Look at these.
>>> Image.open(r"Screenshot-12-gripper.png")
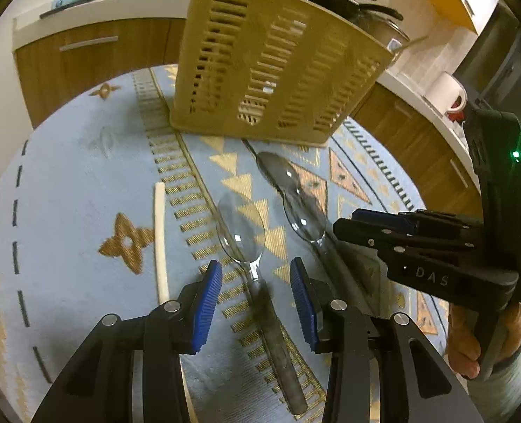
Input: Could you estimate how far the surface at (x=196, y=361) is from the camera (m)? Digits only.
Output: 0.102
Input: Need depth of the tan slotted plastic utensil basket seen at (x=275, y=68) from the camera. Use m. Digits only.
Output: 0.143
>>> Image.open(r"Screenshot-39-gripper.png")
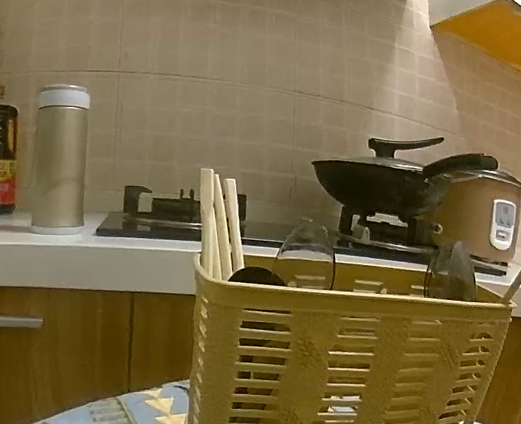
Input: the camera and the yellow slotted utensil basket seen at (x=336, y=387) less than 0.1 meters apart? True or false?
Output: false
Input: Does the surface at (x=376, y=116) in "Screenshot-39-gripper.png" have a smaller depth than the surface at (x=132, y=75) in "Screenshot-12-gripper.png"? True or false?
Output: false
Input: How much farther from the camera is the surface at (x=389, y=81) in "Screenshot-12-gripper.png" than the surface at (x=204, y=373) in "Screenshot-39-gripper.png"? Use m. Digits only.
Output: 0.299
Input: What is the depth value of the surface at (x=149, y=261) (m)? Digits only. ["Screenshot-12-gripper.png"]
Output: 0.123
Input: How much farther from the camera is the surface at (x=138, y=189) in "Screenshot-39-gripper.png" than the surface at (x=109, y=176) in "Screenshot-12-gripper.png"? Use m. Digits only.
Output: 0.644
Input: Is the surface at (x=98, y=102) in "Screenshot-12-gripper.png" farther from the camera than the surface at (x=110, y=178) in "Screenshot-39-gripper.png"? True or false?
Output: false
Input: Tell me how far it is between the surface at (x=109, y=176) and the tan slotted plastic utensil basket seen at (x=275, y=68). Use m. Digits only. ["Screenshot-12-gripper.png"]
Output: 0.157
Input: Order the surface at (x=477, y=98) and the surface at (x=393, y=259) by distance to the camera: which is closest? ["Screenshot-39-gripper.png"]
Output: surface at (x=393, y=259)
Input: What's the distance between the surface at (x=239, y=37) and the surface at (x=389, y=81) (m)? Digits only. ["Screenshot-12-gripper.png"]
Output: 0.626
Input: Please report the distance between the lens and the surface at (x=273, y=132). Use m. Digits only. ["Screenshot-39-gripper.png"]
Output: 1.124
